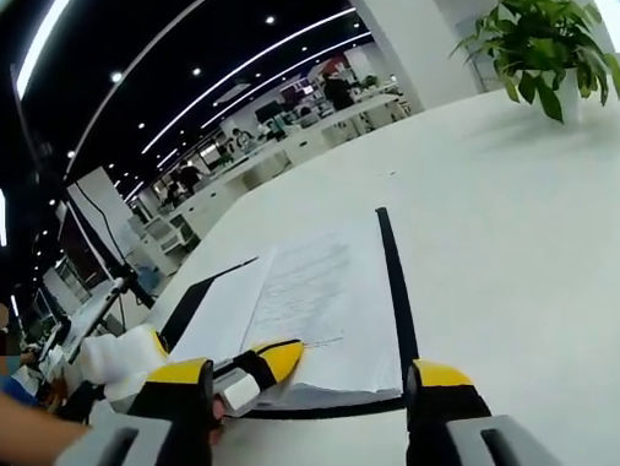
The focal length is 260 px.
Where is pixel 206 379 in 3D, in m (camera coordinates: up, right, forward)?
(-0.079, -0.056, 0.116)

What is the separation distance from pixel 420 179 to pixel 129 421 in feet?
1.63

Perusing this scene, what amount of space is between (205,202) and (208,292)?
2.45m

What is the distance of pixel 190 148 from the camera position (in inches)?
213.56

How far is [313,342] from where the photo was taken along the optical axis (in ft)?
0.78

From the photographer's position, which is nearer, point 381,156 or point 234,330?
point 234,330

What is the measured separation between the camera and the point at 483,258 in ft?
0.73

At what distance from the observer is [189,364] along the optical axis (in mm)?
122

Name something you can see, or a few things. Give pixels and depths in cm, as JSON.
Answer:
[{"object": "folder", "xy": [319, 298], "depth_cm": 29.0}]

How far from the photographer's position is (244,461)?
0.515 ft

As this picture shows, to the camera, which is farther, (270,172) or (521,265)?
(270,172)

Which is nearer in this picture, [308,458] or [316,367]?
[308,458]

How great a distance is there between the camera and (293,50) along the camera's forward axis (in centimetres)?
536.6

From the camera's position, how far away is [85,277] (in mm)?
593

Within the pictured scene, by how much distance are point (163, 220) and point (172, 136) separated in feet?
11.31

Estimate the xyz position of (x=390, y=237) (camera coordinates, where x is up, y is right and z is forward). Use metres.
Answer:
(-0.005, 0.108, 0.337)

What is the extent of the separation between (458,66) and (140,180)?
649.3cm

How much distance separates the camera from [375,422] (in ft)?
0.49
